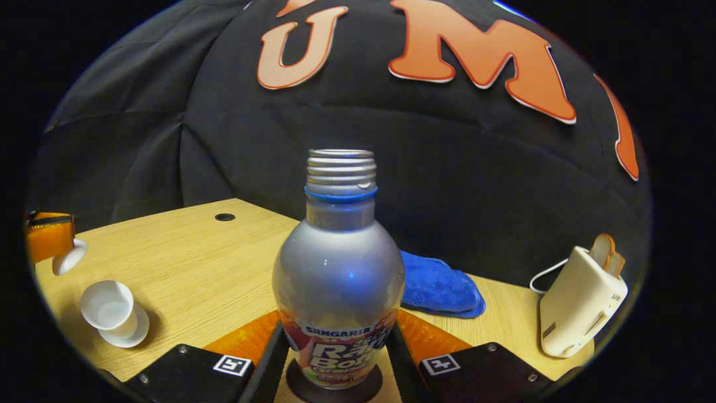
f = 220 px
nearest pick (point (205, 332), point (324, 73)) - Point (205, 332)
line length point (482, 133) to point (503, 219) - 167 millimeters
sensor-to-point (475, 288) distance - 254 millimeters
camera range to point (490, 214) - 318 millimeters
point (334, 70) distance from lens - 356 millimeters
dist point (475, 288) to point (205, 332) - 358 millimeters
